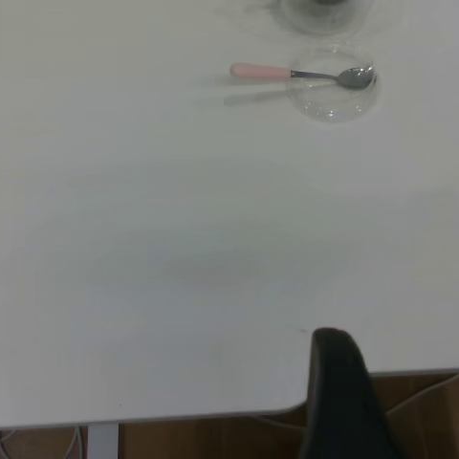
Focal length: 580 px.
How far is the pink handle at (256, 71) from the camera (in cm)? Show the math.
True size ≈ 5.8 cm
Endpoints: (230, 69), (290, 75)
Size in the image = √((290 − 230)² + (75 − 69)²) = 60 px
Distance from the camera = focal length × true size / size in the image = 580 × 5.8 / 60 = 56.1 cm
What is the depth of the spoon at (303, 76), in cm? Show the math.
True size ≈ 13.9 cm
Endpoints: (232, 74), (373, 78)
Size in the image = √((373 − 232)² + (78 − 74)²) = 141 px
Distance from the camera = focal length × true size / size in the image = 580 × 13.9 / 141 = 57.2 cm
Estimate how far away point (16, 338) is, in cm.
46.9
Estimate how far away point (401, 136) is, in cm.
54.8
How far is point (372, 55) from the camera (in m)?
0.587
